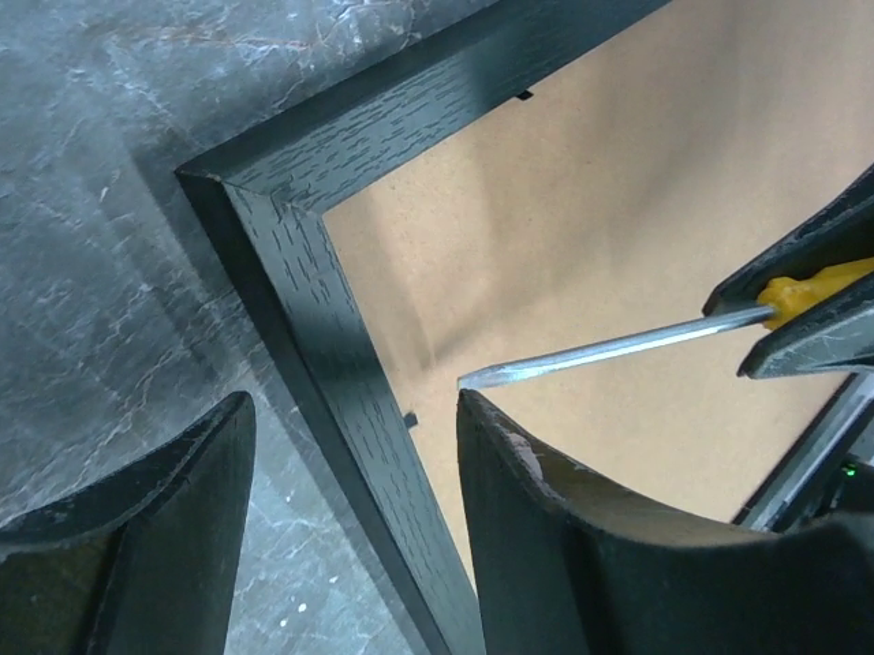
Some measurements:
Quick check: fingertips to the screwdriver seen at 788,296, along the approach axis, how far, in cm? 2.8 cm
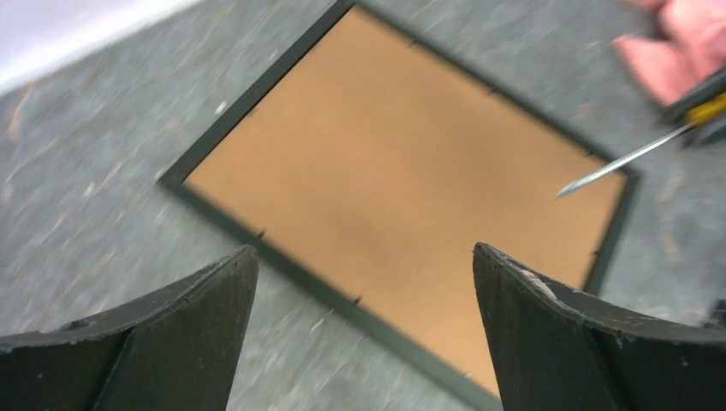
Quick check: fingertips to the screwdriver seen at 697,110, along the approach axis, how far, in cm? 10.5 cm
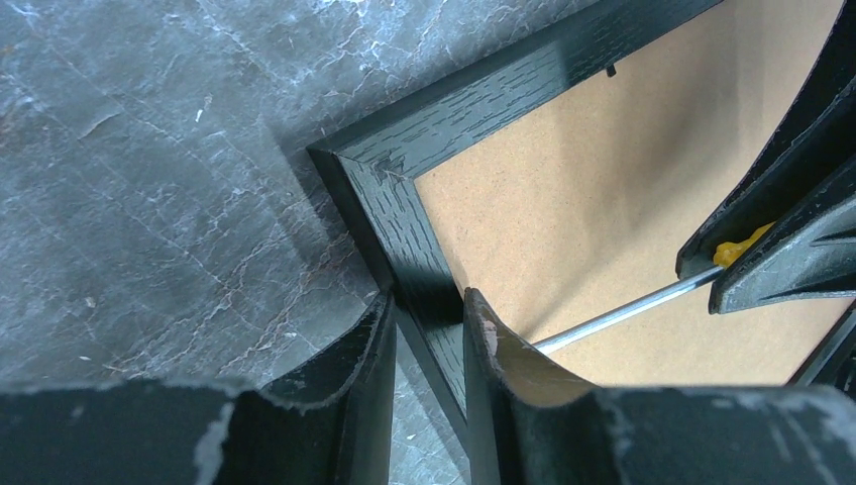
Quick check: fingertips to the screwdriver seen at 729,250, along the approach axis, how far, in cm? 2.0 cm
